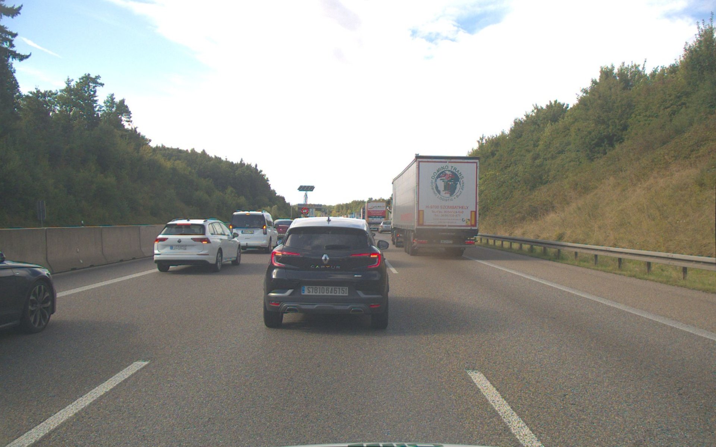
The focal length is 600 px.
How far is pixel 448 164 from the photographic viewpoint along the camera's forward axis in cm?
2399

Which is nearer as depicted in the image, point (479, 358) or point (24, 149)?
point (479, 358)

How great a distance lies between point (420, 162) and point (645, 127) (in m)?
24.8

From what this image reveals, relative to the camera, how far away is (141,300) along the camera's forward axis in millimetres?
11364

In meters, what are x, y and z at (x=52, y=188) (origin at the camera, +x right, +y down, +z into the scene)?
(-30.50, -2.90, 58.85)

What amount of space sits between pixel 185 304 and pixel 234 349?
4048mm

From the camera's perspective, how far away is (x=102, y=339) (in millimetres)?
7663

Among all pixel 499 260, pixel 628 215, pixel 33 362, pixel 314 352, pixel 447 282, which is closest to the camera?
pixel 33 362

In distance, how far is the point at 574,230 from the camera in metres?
34.2

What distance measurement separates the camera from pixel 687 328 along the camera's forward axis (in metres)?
8.85

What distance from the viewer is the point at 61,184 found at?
217 ft

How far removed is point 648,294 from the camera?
515 inches

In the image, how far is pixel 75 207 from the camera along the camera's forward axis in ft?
205

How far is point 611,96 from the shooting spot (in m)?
52.0

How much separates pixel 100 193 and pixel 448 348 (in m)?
75.1

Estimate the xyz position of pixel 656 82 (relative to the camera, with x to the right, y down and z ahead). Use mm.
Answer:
(24569, -10984, 50540)

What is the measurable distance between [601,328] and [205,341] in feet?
18.8

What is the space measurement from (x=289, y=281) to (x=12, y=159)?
5287cm

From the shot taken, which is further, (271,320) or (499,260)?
(499,260)

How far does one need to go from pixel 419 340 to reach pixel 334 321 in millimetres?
1654

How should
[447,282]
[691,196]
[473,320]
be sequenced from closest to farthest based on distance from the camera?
[473,320], [447,282], [691,196]

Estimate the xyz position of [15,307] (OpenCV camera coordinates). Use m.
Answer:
(-4.25, 1.02, 7.35)

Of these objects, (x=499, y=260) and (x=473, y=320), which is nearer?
(x=473, y=320)
